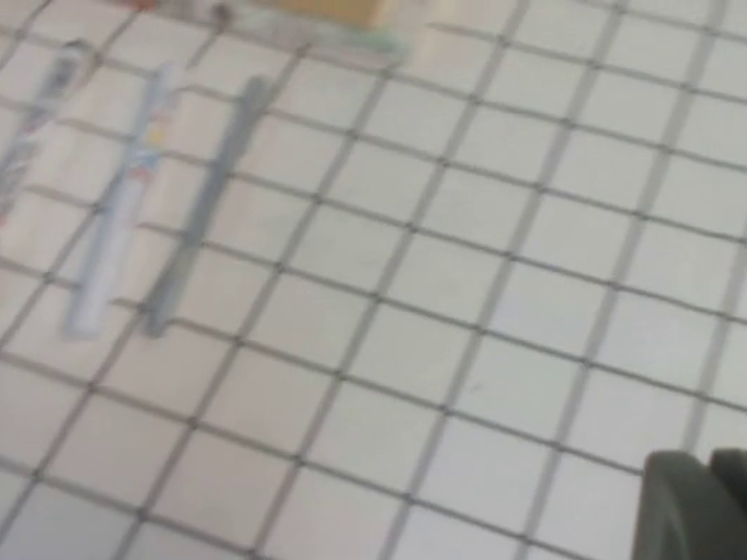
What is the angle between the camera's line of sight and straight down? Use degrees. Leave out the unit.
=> 33
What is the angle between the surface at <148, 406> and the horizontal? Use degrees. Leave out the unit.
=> 0
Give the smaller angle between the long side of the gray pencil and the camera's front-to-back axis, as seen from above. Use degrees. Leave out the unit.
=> 17
